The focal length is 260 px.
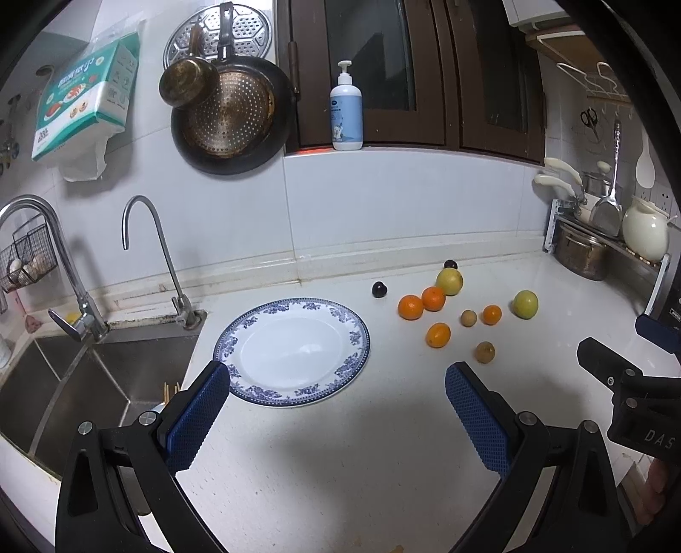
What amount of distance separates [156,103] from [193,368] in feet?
1.577

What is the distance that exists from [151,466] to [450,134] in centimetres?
68.8

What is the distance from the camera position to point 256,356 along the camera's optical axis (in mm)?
341

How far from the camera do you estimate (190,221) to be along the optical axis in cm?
44.1

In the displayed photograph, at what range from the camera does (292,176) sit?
439mm

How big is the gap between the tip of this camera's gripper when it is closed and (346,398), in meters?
0.174

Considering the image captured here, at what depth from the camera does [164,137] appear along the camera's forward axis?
0.347 metres

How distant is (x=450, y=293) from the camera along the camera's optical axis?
43.6 centimetres

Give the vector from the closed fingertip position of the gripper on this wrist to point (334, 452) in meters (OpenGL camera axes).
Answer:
(-0.003, -0.125, -0.089)

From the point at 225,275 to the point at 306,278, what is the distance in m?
0.168

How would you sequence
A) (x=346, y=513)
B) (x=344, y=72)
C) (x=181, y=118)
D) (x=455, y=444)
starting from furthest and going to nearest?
1. (x=344, y=72)
2. (x=181, y=118)
3. (x=455, y=444)
4. (x=346, y=513)

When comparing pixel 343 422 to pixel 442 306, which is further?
pixel 442 306

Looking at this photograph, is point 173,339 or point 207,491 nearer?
point 207,491

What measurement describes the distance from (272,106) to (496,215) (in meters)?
0.553

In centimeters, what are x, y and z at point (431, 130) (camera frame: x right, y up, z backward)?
(21.3, 36.1, -49.0)

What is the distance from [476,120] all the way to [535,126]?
25.4 centimetres

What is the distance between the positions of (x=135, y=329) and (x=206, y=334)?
0.714ft

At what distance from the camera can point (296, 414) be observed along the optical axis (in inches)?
10.27

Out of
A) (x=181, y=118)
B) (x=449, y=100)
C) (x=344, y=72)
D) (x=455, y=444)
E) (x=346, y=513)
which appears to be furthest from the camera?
(x=449, y=100)

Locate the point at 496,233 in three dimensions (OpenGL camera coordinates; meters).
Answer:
(0.406, 0.141, -0.574)

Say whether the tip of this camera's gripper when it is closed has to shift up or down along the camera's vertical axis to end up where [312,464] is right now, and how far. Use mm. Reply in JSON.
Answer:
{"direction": "down", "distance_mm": 133}

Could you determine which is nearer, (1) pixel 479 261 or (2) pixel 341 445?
(2) pixel 341 445

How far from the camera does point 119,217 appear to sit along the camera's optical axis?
394 mm

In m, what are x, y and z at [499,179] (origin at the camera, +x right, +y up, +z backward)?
(0.387, 0.262, -0.501)

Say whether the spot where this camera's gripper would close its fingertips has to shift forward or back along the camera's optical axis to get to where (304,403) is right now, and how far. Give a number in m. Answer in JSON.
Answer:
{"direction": "forward", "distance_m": 0.131}

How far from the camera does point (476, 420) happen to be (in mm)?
76

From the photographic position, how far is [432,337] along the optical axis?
33.0 centimetres
